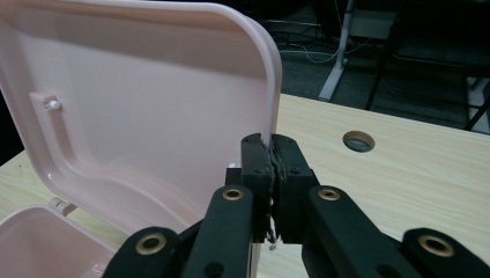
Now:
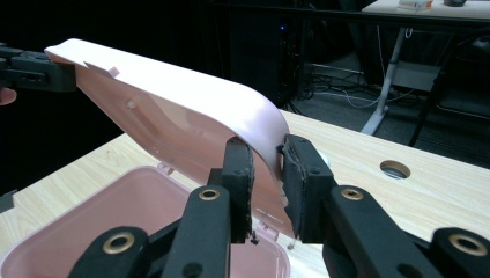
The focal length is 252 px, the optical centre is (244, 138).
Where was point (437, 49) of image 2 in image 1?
out of view
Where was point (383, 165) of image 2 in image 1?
[345, 136]
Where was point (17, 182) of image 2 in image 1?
out of view
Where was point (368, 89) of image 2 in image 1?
[326, 43]
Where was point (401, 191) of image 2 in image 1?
[366, 167]
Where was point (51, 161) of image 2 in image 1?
out of view
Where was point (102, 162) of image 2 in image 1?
[11, 182]
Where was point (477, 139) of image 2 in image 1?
[430, 83]
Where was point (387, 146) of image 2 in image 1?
[349, 114]
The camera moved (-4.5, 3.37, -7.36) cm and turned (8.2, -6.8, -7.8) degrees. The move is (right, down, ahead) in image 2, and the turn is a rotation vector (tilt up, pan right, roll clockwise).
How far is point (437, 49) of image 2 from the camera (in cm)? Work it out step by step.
Match in image 1: out of view, so can't triangulate
Depth by eye ≈ 144.4 cm
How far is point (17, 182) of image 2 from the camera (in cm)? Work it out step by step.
Match in image 1: out of view, so can't triangulate
Depth by eye ≈ 100.7 cm
